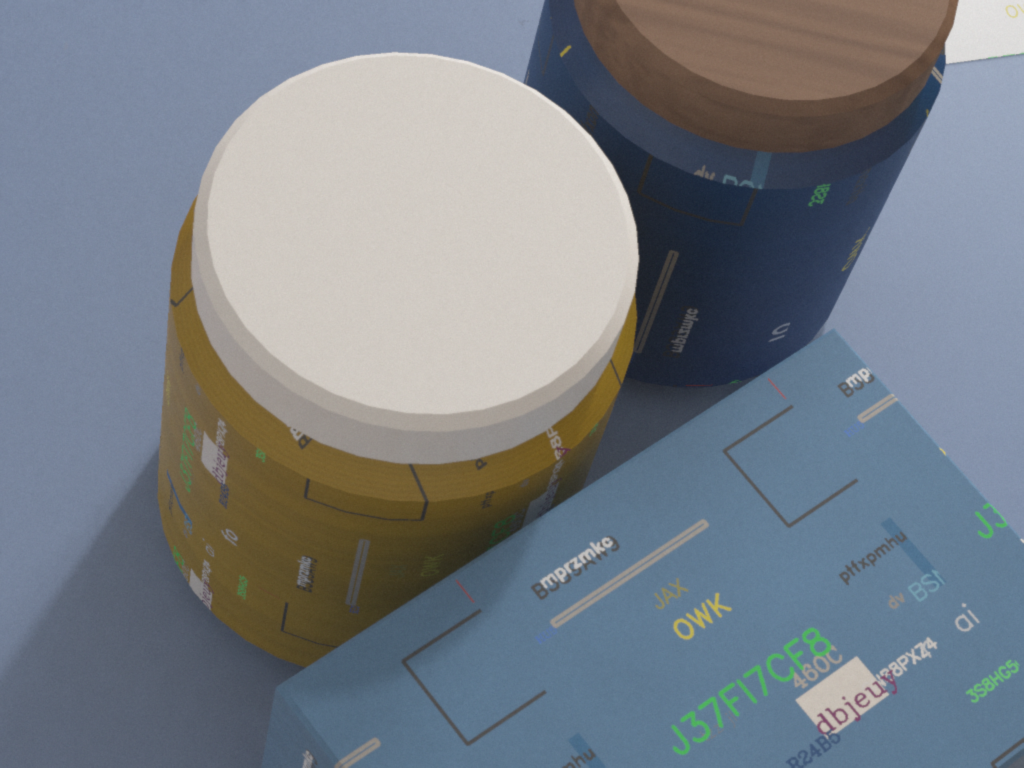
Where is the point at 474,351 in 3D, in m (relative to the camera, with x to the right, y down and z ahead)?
(-0.006, -0.005, 0.411)

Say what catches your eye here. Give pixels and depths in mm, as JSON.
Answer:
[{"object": "jar", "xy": [385, 341], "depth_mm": 409}]

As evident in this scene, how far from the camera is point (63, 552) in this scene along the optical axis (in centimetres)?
49.1

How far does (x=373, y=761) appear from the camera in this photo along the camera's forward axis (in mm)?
400

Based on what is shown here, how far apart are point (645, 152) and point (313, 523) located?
0.090 metres

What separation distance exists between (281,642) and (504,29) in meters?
0.159

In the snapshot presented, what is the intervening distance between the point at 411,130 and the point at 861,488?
0.095m

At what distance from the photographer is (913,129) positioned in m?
0.470

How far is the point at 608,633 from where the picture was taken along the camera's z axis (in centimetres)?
41.6

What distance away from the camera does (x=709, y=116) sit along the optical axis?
0.449 meters

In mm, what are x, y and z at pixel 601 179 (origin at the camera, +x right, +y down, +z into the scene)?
(15, -34, 430)

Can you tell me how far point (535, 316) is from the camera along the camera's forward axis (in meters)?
0.416

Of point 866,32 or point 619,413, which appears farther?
point 619,413

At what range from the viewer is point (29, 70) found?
21.37 inches

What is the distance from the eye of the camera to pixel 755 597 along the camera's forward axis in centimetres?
42.3

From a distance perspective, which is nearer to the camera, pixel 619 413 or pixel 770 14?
pixel 770 14

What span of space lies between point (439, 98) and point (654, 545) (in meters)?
0.082

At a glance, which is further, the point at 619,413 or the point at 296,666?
the point at 619,413
